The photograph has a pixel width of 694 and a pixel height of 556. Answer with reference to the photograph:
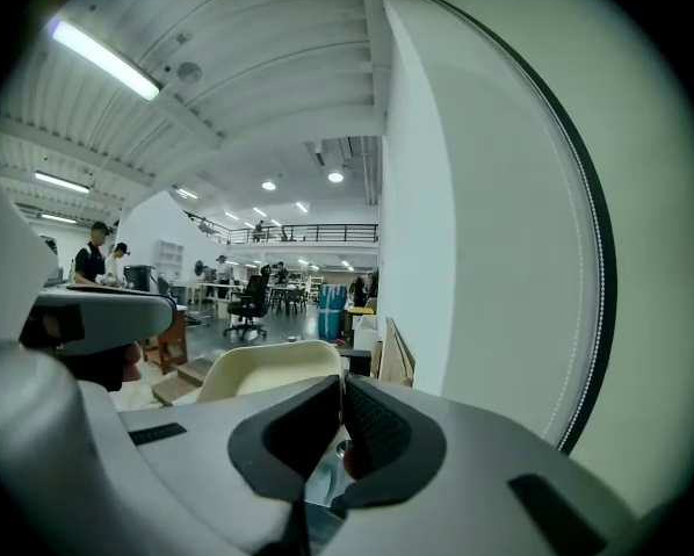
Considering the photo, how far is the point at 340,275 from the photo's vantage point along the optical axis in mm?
4883

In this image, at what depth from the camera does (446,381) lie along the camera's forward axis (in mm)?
132

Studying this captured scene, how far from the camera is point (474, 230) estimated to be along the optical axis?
138 millimetres

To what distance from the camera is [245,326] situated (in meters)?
2.62

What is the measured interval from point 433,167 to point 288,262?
4.88 meters

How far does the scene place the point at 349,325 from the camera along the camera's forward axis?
254.0cm

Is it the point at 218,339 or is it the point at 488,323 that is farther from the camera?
the point at 218,339

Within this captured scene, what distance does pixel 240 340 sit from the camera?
2.35m

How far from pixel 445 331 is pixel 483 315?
0.126ft

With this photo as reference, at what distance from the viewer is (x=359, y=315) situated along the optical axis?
2.48m

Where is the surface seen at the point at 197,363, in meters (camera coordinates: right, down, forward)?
(-1.706, 0.970, 1.484)

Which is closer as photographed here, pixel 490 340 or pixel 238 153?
pixel 490 340

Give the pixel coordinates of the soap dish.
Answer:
(269, 369)

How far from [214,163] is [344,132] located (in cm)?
180.3

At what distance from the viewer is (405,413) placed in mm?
60

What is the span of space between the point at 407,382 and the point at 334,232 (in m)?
4.83

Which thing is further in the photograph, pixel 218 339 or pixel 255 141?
pixel 218 339

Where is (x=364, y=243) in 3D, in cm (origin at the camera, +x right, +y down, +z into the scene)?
(49.7, -96.3, 474.7)
